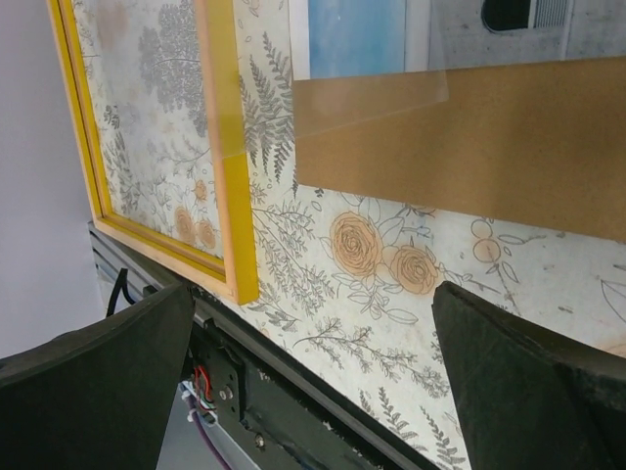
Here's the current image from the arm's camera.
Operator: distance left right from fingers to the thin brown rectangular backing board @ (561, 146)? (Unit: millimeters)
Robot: Looks like 91 mm to the right.
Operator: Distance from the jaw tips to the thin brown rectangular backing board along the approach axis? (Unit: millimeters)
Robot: Still 43 mm.
